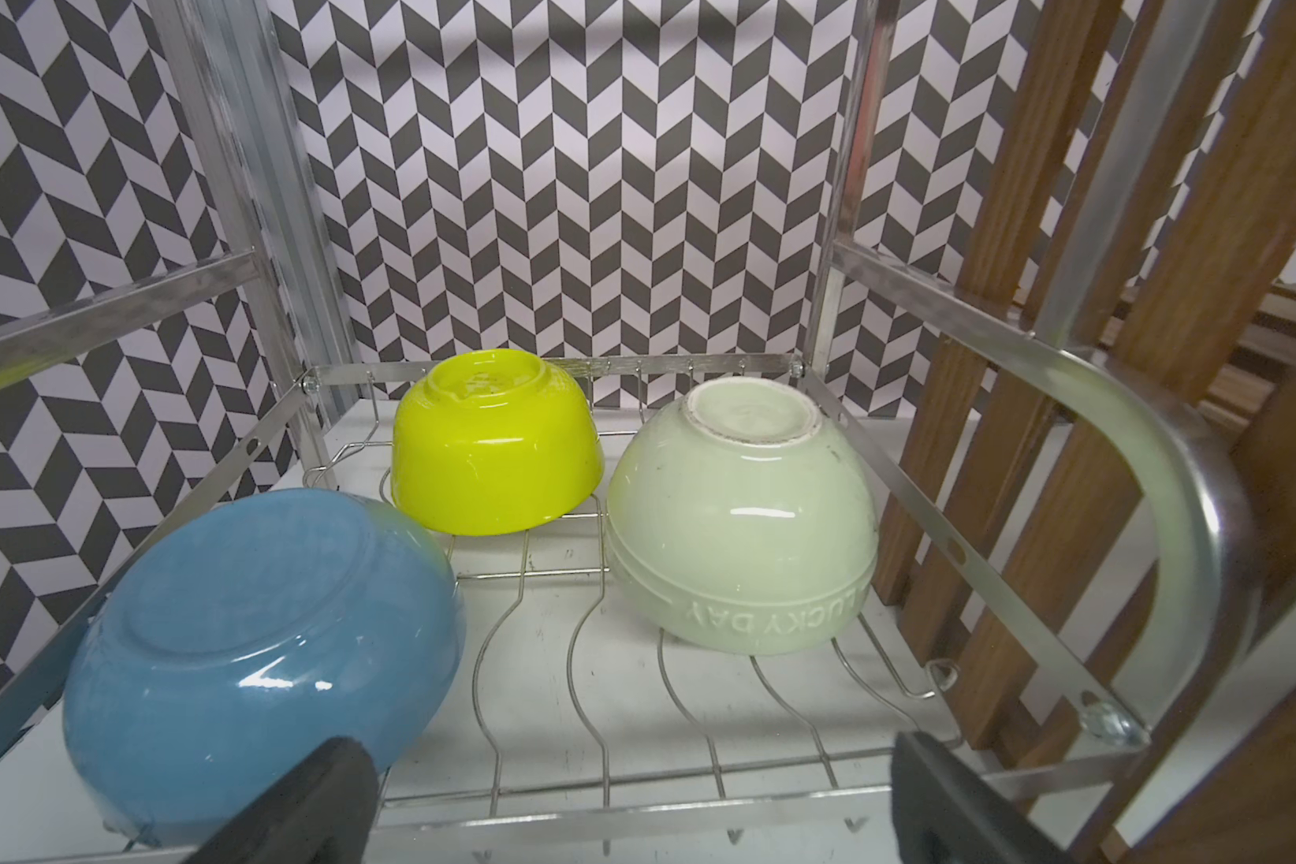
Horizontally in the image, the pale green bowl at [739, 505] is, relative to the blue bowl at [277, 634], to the right.
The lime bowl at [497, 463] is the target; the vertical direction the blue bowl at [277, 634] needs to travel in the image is up.
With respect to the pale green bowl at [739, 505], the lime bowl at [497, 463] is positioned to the left in the frame.
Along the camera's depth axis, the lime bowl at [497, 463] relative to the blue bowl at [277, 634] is farther.
